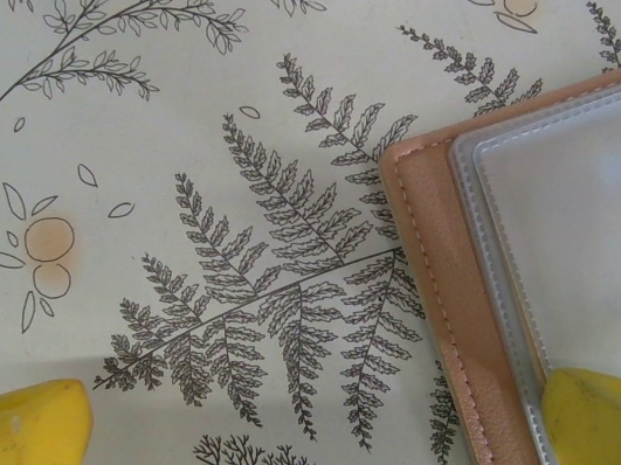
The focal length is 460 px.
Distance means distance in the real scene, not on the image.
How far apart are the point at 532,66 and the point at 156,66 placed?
8.9cm

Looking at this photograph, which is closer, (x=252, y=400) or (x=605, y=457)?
(x=605, y=457)

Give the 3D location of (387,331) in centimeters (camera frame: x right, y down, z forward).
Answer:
(1.8, 2.3, 10.5)

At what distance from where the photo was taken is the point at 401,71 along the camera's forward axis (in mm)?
107

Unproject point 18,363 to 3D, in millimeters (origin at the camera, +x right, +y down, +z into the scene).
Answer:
(-72, 32, 110)

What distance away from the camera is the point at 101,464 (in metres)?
0.108

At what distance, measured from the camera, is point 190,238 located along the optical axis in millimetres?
108

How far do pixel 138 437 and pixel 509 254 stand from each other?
9.5 cm

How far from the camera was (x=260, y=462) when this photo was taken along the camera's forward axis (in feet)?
0.346

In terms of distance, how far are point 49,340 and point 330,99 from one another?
89 millimetres

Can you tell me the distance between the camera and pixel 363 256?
10.6cm

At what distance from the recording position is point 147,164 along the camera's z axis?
0.359ft

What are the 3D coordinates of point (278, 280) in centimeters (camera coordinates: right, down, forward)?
(-0.7, 1.1, 10.7)

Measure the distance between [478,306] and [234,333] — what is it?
0.055m

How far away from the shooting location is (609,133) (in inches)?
3.89

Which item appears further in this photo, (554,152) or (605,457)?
(554,152)

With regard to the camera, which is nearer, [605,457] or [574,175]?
[605,457]

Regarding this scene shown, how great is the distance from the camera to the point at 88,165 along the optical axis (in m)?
0.110

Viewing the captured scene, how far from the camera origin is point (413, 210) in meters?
0.100

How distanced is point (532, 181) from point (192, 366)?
0.088 meters

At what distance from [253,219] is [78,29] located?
0.065 metres
